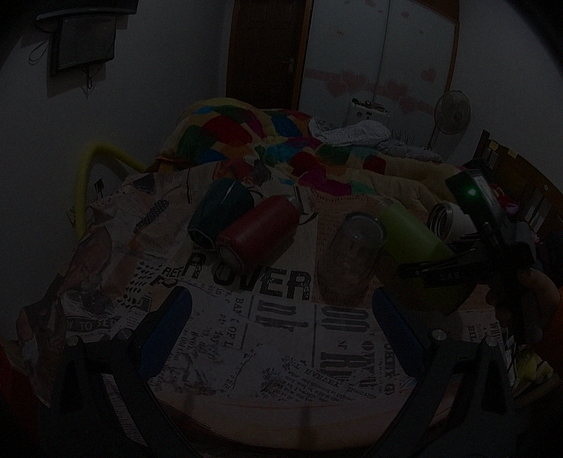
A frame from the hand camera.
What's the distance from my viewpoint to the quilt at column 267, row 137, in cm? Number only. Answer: 83.7
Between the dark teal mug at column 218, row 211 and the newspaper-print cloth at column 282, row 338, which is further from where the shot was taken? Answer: dark teal mug
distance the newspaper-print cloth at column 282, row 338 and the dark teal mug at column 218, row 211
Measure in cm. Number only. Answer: 17.0
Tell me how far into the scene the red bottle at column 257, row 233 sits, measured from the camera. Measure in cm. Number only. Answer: 25.3
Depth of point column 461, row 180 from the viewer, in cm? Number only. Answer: 13.9
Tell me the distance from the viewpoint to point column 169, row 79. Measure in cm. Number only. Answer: 130.0
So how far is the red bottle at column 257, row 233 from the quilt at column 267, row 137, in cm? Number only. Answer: 69.3
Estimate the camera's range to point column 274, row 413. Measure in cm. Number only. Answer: 14.9
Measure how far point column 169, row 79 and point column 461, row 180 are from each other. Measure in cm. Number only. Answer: 197.7
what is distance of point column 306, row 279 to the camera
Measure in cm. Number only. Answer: 26.8
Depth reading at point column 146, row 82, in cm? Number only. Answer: 104.2
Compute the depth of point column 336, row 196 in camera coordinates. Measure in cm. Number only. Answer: 57.9
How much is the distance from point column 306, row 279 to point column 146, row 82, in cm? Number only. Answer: 165.6
